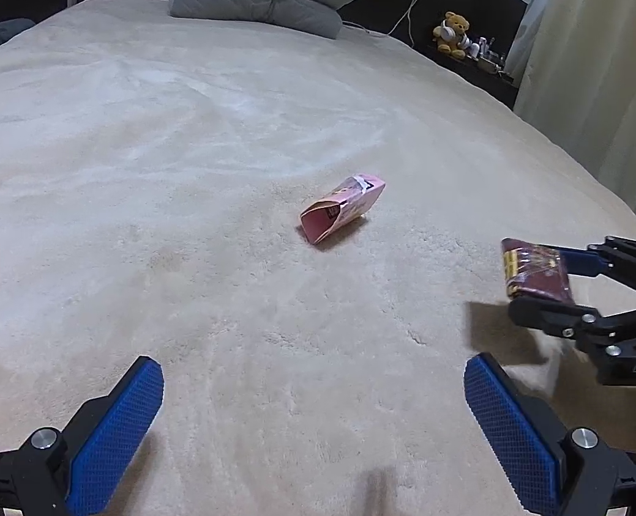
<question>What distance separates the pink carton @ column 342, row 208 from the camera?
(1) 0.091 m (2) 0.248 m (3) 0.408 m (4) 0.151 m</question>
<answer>2</answer>
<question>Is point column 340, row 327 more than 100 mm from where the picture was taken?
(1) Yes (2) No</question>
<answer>1</answer>
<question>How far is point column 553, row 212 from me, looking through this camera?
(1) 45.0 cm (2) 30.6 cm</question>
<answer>1</answer>
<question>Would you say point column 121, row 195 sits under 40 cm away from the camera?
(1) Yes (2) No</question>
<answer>1</answer>
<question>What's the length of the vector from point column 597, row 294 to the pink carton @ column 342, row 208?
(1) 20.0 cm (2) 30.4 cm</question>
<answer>2</answer>
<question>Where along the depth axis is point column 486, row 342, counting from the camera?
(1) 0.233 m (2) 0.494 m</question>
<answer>1</answer>
